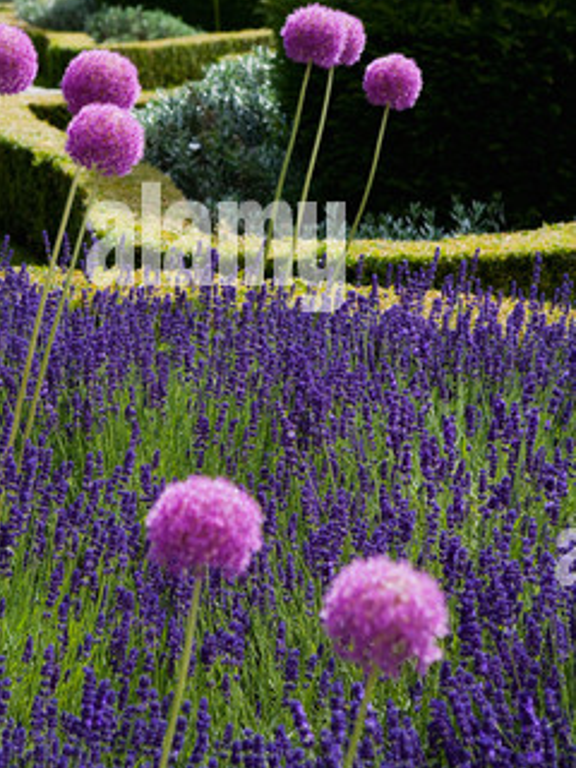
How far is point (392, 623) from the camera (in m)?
1.763
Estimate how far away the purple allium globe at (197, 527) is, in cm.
193.0
